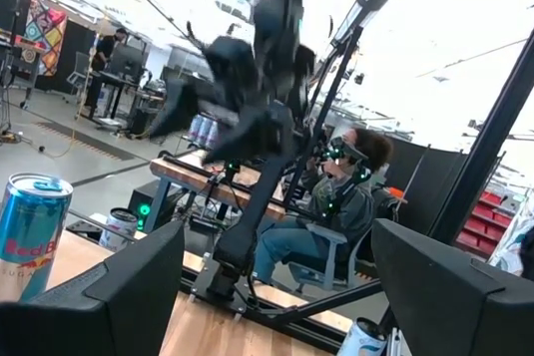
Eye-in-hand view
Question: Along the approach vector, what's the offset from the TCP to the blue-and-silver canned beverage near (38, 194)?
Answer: around 0.148 m

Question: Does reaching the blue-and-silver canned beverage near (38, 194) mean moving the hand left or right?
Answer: left

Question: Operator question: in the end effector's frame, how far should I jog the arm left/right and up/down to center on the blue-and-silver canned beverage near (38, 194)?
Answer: left 0.183 m; down 0.046 m

